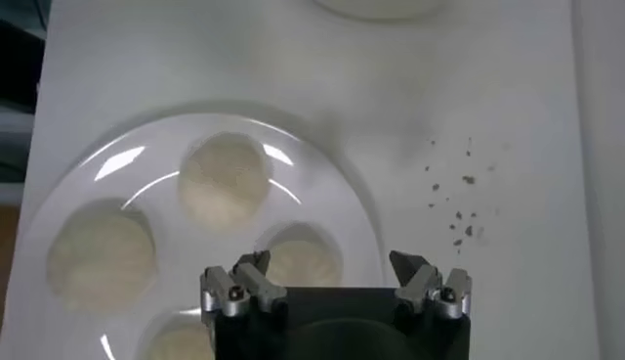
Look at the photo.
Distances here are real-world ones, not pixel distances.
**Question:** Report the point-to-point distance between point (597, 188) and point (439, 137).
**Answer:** 19.7 cm

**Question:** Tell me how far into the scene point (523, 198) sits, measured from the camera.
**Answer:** 36.9 cm

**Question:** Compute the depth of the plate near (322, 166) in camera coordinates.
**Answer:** 31.2 cm

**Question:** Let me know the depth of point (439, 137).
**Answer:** 36.3 cm

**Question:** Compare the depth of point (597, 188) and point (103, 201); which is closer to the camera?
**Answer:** point (103, 201)

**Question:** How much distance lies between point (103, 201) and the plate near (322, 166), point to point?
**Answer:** 20.6 cm

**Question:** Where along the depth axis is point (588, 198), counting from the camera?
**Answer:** 37.7 cm

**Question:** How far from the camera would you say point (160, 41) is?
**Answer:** 33.1 cm

